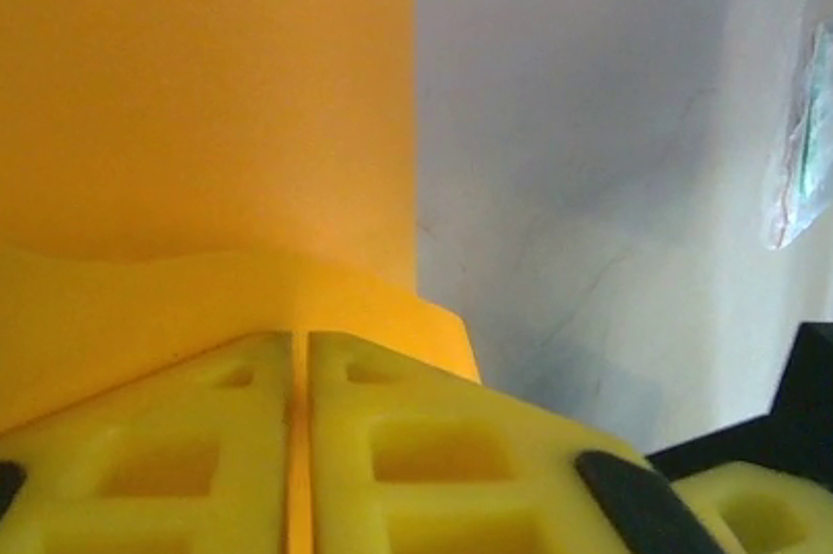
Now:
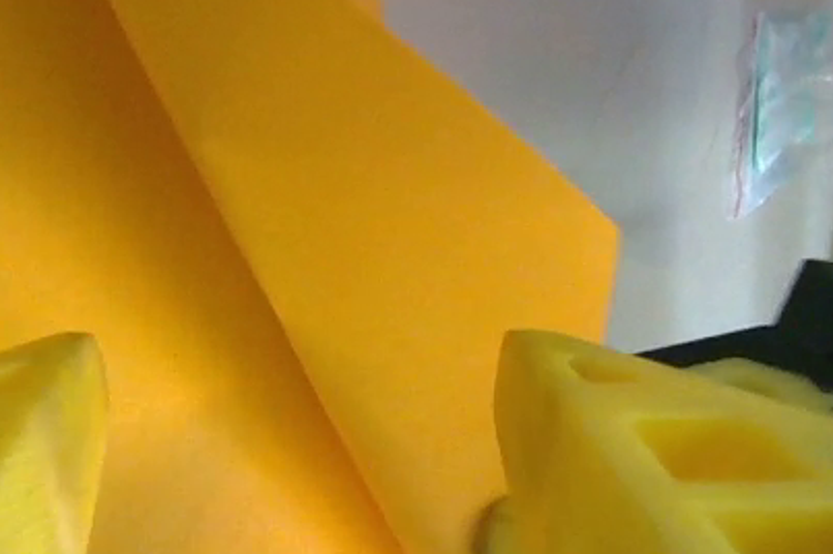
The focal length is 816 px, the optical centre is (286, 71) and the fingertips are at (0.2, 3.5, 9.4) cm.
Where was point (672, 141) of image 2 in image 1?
[724, 187]
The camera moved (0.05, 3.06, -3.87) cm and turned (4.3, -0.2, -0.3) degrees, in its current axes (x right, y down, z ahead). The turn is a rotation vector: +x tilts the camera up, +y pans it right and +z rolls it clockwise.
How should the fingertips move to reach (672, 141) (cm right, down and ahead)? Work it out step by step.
Same point in image 1: (724, 187)
Lens distortion: small
With the camera's turn undone = (724, 187) rotated by (-4.3, 0.2, 0.3) degrees = (733, 253)
Disparity in y = 253 - 141 = 112 px
Pixels from centre = 253 - 71 = 182 px
Depth = (focal length × move down - pixels from centre × move ahead) / disparity = (816 × 3.06 - 182 × (-3.87)) / 112 = (2496.96 - (-704.34)) / 112 = 3201.3 / 112 = 28.6 cm
Right of the camera ≈ 13.7 cm
Down from the camera ≈ 2.5 cm
From the fingertips = (right, down, depth) - fingertips = (13.7, 2.5, 28.6) - (0.2, 3.5, 9.4) = (13.5, -1.0, 19.2) cm
Between the fingers? no
